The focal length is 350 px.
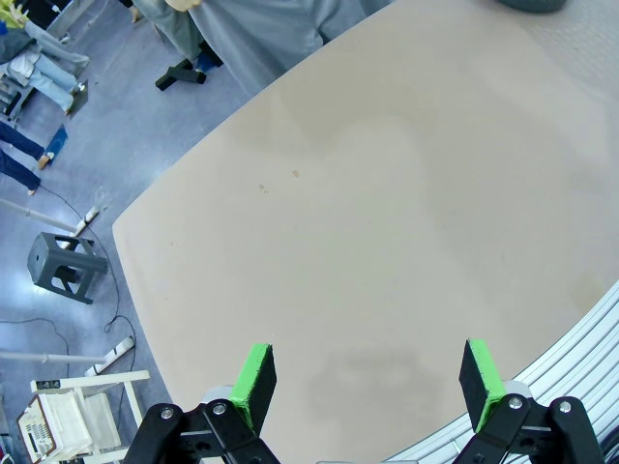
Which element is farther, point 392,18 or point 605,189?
point 392,18

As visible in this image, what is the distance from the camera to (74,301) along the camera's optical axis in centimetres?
192.7

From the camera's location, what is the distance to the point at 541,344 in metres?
0.342

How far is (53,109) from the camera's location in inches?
110.86

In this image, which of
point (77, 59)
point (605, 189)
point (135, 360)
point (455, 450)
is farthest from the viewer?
point (77, 59)

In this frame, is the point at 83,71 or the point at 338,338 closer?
the point at 338,338

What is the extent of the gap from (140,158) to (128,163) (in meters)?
0.120

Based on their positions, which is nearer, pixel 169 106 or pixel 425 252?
pixel 425 252

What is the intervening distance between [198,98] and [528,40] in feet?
6.149

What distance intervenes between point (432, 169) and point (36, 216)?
2239mm

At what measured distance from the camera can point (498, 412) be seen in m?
0.079

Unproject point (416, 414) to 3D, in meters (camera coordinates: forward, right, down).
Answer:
(0.377, 0.132, 0.218)

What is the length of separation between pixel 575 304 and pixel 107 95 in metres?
3.092

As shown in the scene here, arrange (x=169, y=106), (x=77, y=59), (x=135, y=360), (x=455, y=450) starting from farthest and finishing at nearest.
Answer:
1. (x=77, y=59)
2. (x=169, y=106)
3. (x=135, y=360)
4. (x=455, y=450)

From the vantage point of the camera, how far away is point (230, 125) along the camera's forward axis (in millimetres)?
590

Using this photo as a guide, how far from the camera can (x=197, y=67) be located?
2000 mm

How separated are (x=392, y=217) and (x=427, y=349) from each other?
0.174 meters

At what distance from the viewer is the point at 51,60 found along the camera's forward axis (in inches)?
94.04

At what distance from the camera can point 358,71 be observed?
524mm

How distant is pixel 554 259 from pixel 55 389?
5.644 ft

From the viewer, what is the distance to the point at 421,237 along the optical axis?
42.9cm

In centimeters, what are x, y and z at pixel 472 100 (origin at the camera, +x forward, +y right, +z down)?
(44.5, 23.9, -19.9)

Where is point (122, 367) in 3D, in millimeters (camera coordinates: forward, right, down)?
(1637, -1020, 719)
